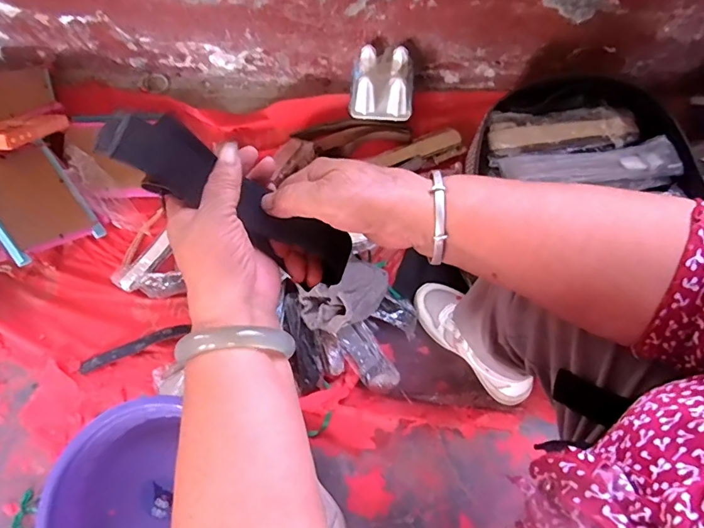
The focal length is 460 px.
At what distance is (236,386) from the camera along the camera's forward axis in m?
0.268

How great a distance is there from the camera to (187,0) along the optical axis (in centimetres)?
85.3

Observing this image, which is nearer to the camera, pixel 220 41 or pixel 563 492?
pixel 563 492

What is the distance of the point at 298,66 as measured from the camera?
3.262ft

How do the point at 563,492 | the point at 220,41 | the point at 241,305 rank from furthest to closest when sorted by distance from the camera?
1. the point at 220,41
2. the point at 241,305
3. the point at 563,492

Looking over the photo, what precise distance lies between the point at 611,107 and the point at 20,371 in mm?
1130

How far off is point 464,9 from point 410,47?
0.409 ft

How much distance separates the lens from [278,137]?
0.959m

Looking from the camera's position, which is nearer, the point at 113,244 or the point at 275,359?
the point at 275,359

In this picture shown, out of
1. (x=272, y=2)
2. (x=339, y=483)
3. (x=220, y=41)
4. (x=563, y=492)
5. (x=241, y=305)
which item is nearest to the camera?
(x=563, y=492)

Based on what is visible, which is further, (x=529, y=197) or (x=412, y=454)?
(x=412, y=454)

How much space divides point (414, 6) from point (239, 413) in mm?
809

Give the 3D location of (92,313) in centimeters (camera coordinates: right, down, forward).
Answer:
(-47.9, 9.2, 85.0)

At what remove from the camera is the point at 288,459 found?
0.864ft

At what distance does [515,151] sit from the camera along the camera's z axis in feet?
2.533

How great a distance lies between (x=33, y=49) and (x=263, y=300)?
3.492 feet

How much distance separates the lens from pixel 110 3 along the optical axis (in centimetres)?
87.5

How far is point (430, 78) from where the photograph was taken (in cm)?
100.0

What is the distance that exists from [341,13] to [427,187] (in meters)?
0.694

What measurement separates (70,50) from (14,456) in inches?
33.07

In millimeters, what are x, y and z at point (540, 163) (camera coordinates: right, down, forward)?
(299, -159, 733)

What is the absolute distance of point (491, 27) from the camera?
34.10 inches

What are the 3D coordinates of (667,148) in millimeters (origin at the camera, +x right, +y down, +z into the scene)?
(513, -189, 750)
